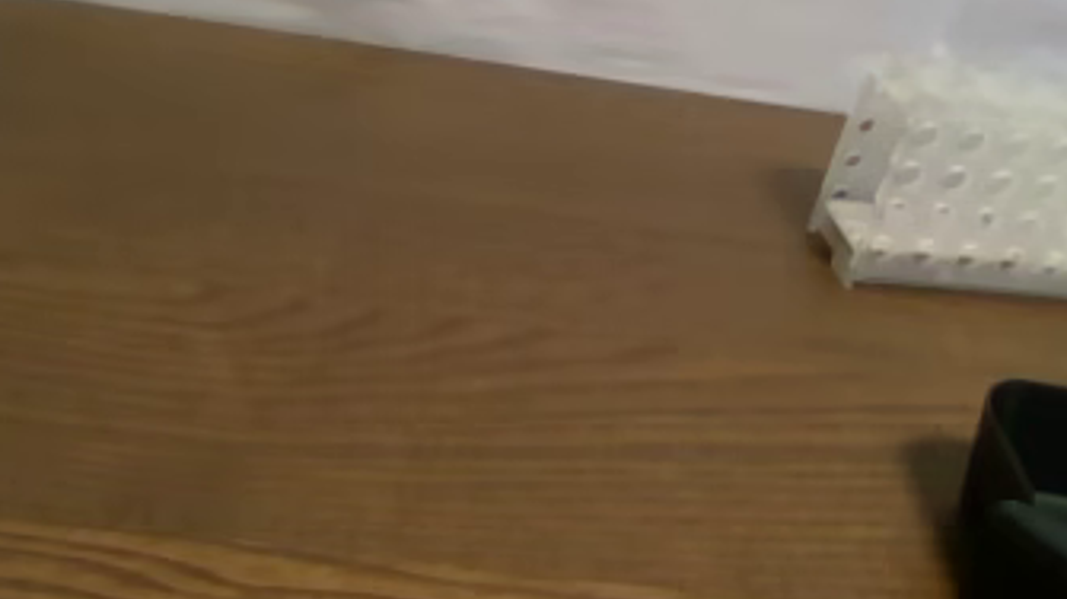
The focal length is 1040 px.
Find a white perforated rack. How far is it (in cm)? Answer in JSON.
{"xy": [1036, 186], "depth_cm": 45.8}
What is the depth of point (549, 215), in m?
0.49
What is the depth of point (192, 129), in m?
0.52
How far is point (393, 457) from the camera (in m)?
0.35
